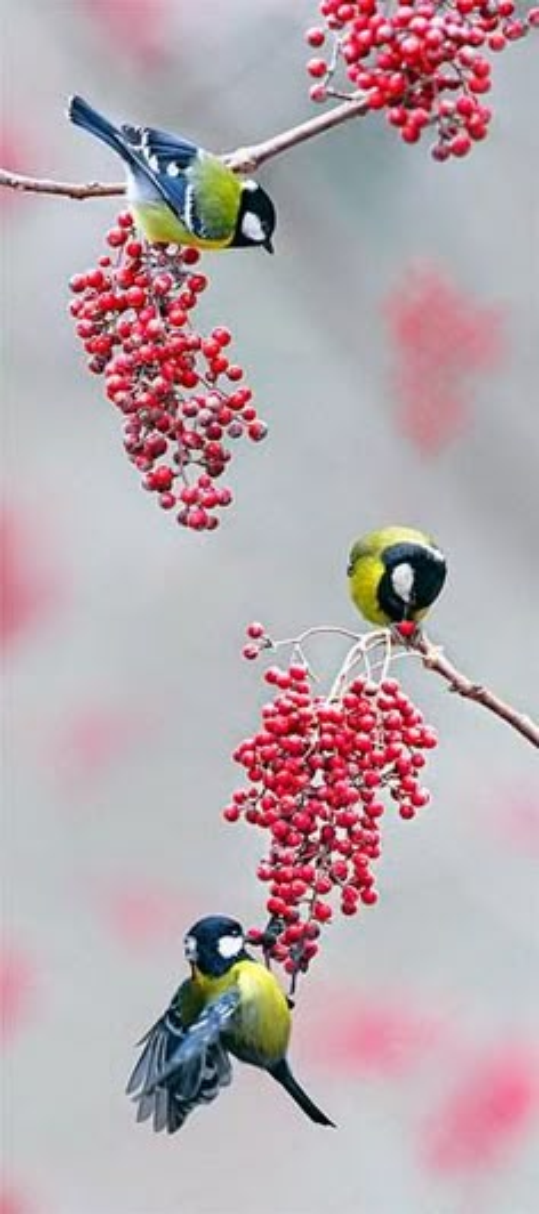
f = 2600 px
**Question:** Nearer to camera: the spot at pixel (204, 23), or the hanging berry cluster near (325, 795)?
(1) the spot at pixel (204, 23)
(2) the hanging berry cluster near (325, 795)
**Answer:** 2

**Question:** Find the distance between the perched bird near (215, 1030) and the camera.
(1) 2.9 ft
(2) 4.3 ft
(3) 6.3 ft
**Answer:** 2

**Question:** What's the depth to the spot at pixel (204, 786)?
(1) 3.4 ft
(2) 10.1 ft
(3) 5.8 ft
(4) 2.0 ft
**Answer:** 3

